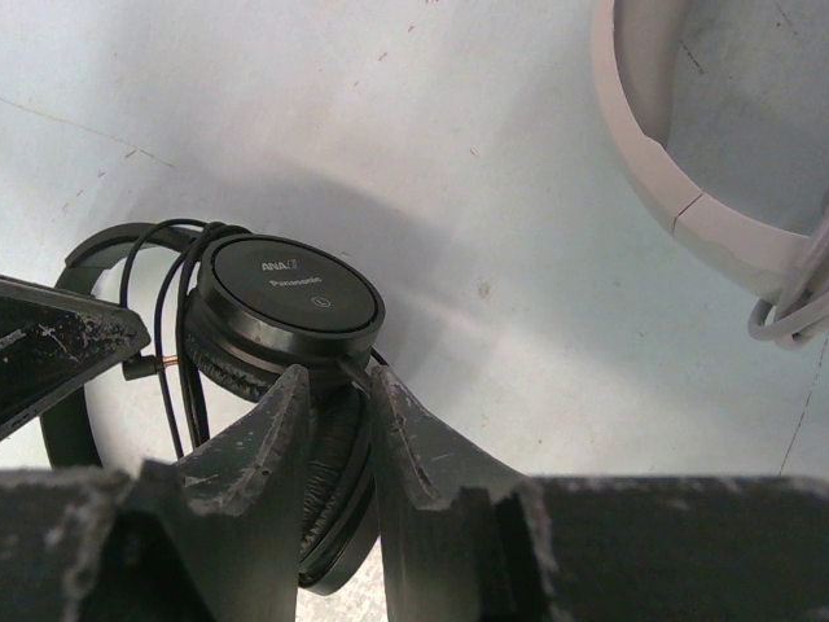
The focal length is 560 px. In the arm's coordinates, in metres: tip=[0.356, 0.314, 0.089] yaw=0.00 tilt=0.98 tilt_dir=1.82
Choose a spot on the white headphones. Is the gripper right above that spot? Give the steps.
White headphones: pixel (783, 264)
Where the gripper would land: (361, 374)
Error right in the picture ~ 0.108 m
Error up in the picture ~ 0.028 m
Picture right, in the arm's axes = (cos(yaw), sin(yaw)) = (cos(0.00), sin(0.00)) = (1.000, 0.000)
Picture up, in the arm's axes = (-sin(yaw), cos(yaw)) = (0.000, 1.000)
Move = error right * picture right + error up * picture up = 0.108 * (1.000, 0.000) + 0.028 * (0.000, 1.000) = (0.108, 0.028) m
Target = tip + move = (0.356, 0.314) + (0.108, 0.028) = (0.464, 0.342) m
Distance to move = sqrt(0.108**2 + 0.028**2) = 0.112 m
Lined up (within 0.02 m)? 0.112 >= 0.02, so no
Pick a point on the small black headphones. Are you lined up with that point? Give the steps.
Small black headphones: pixel (284, 310)
Where the gripper would land: (361, 374)
Error right in the picture ~ -0.023 m
Error up in the picture ~ 0.020 m
Picture right, in the arm's axes = (cos(yaw), sin(yaw)) = (cos(0.00), sin(0.00)) = (1.000, 0.000)
Picture up, in the arm's axes = (-sin(yaw), cos(yaw)) = (0.000, 1.000)
Move = error right * picture right + error up * picture up = -0.023 * (1.000, 0.000) + 0.020 * (0.000, 1.000) = (-0.023, 0.020) m
Target = tip + move = (0.356, 0.314) + (-0.023, 0.020) = (0.333, 0.334) m
Distance to move = sqrt((-0.023)**2 + 0.020**2) = 0.030 m
Lined up (within 0.02 m)? 0.030 >= 0.02, so no
